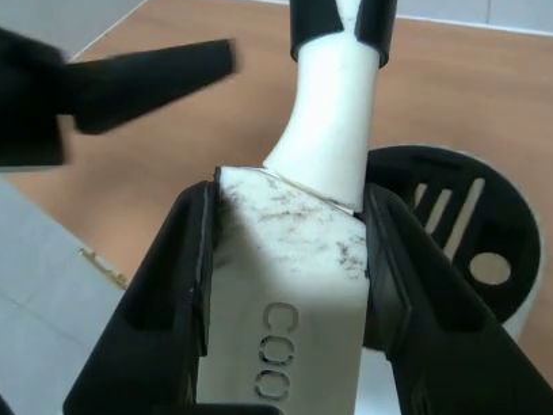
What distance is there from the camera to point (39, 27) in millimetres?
904

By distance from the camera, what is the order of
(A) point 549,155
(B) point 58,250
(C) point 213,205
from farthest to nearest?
(B) point 58,250 → (A) point 549,155 → (C) point 213,205

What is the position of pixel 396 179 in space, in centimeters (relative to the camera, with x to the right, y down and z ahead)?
(7.9, -1.9, 29.9)

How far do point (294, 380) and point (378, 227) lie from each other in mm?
49

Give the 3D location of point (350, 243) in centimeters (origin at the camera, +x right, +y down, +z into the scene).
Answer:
(2.1, 1.0, 13.1)

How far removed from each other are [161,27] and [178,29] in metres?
0.052

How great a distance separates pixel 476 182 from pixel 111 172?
626 millimetres

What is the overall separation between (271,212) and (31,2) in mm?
988

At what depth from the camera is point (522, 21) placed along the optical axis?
64.5 centimetres

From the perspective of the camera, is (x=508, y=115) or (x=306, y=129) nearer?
(x=306, y=129)

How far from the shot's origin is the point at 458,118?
2.026ft

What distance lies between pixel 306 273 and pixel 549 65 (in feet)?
2.168

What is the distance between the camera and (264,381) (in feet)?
0.412

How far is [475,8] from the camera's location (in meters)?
0.670

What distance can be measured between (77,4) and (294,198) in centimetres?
102.2

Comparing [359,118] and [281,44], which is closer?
[359,118]

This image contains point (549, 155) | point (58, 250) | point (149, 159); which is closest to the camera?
point (549, 155)

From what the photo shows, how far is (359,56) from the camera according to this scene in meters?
0.136

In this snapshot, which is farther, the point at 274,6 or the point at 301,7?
the point at 274,6

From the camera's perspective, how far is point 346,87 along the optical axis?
0.440ft

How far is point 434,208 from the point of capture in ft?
0.927

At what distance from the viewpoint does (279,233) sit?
0.429ft

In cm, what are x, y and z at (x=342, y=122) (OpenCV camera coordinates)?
(1.9, -2.5, 13.3)
